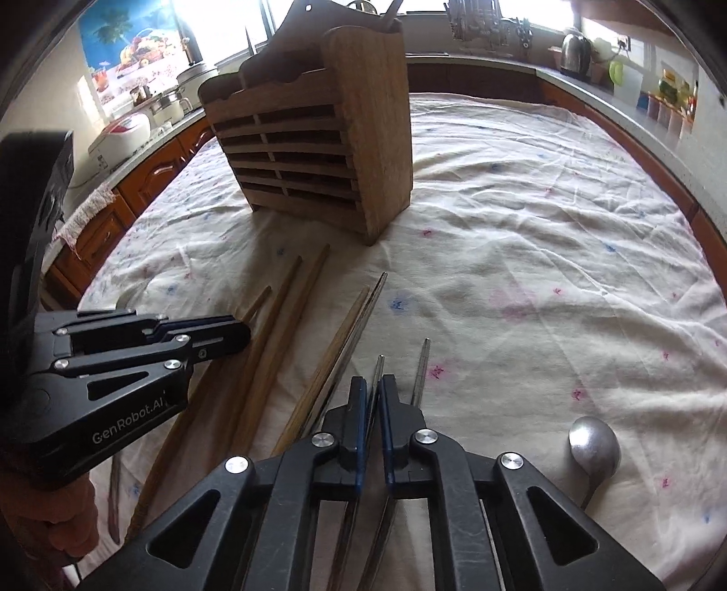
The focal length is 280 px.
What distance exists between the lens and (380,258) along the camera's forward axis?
0.175 meters

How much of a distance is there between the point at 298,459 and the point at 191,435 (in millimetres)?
100

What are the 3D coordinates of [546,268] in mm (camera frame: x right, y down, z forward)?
(113, -27, 151)

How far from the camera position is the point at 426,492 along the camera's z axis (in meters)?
0.068

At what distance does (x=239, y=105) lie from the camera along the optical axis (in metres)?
0.135

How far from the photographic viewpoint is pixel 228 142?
0.573 feet

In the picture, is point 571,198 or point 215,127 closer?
point 215,127

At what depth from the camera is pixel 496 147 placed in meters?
0.251

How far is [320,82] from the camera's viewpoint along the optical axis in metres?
0.100

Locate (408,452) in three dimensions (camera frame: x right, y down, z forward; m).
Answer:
(0.012, 0.043, 0.077)

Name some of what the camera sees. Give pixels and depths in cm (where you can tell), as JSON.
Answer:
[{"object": "metal spoon", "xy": [593, 448]}, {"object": "metal chopstick", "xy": [378, 368], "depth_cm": 13.3}]

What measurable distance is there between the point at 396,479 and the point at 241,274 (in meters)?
0.171

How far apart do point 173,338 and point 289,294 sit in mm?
79

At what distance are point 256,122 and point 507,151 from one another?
0.837ft

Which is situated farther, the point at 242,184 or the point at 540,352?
the point at 242,184

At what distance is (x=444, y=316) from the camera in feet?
0.475

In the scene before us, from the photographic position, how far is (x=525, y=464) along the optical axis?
63 mm

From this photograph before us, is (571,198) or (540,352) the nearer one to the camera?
(540,352)
